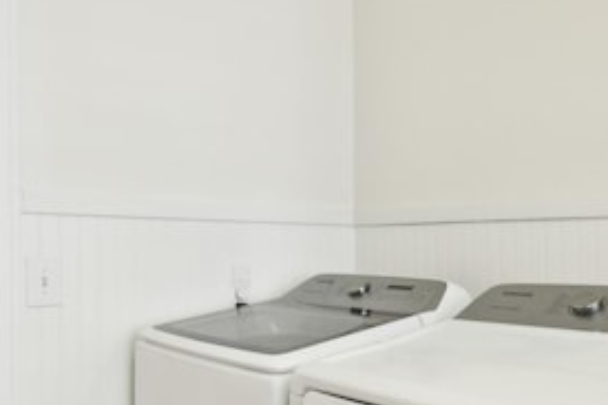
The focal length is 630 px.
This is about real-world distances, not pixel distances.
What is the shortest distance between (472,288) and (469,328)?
0.49m

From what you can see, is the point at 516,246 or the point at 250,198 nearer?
the point at 516,246

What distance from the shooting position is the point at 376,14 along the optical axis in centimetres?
242

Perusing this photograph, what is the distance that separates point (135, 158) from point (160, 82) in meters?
0.25

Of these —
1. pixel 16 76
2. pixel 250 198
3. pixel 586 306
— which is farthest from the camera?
pixel 250 198

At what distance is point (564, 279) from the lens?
171 cm

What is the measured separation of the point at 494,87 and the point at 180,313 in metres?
1.20

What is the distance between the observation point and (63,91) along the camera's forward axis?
182 centimetres

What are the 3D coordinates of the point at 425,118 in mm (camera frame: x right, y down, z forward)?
(431, -286, 2192)

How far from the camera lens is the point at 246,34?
2.22m

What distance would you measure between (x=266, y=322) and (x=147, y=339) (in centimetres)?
33

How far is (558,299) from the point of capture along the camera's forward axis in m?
1.48

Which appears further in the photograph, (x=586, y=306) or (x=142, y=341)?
(x=142, y=341)

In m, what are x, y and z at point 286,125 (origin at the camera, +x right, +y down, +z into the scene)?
(-0.05, -0.27, 2.30)

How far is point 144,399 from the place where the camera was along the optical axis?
175 centimetres

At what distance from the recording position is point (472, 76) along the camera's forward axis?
2.03 m

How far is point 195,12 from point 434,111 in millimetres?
842

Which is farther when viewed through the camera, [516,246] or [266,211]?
[266,211]

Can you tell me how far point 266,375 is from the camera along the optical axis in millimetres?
1285

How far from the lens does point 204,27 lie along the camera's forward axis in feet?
6.96

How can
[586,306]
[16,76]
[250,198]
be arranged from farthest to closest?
1. [250,198]
2. [16,76]
3. [586,306]

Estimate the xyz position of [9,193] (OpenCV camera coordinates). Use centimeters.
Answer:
(-74, -2, 170)

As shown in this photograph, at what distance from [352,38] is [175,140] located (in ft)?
2.94
